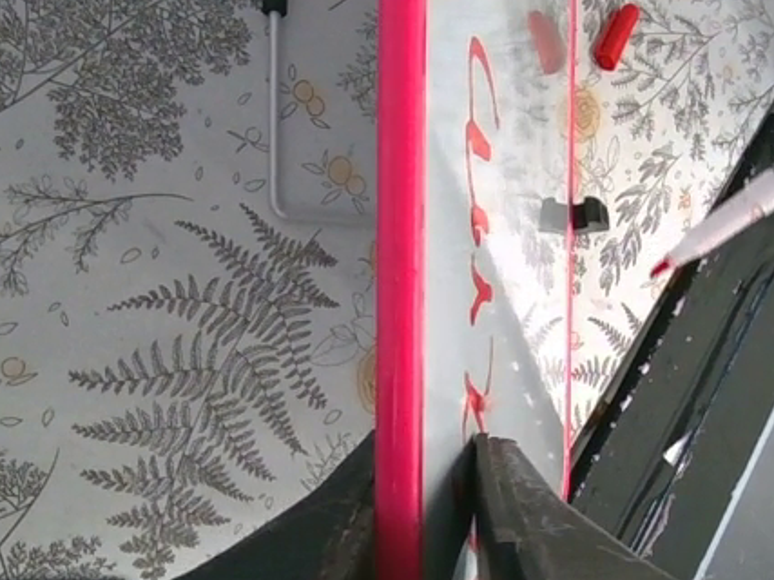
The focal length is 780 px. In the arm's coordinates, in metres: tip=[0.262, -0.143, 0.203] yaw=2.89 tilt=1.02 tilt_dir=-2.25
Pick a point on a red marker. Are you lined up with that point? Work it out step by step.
Red marker: pixel (622, 22)
Going straight down, the gripper lands at: (171, 413)
Gap right in the picture: about 0.243 m
Gap up in the picture: about 0.214 m
Picture right, in the arm's axes = (cos(yaw), sin(yaw)) = (cos(2.89), sin(2.89)) = (-0.969, 0.249)
Picture up, in the arm's axes = (-sin(yaw), cos(yaw)) = (-0.249, -0.969)
Move = gap right * picture right + gap up * picture up = 0.243 * (-0.969, 0.249) + 0.214 * (-0.249, -0.969) = (-0.289, -0.147) m
New position = tip + move = (0.262, -0.143) + (-0.289, -0.147) = (-0.027, -0.290) m
Length of the move = sqrt((-0.289)^2 + (-0.147)^2) = 0.324 m
Lined up (within 0.02 m)? 0.324 >= 0.02, so no
